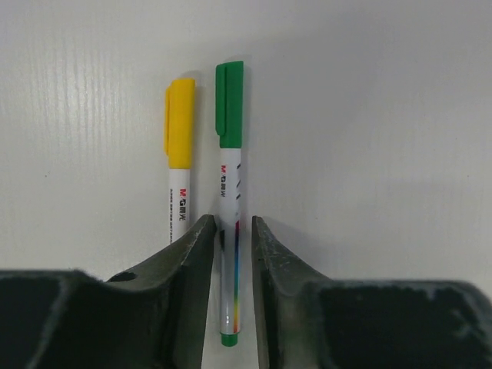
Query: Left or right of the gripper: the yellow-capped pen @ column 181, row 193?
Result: Left
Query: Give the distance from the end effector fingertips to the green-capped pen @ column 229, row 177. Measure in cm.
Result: 2.5 cm
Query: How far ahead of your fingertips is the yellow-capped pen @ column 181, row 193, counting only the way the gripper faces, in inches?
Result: 0.3 in
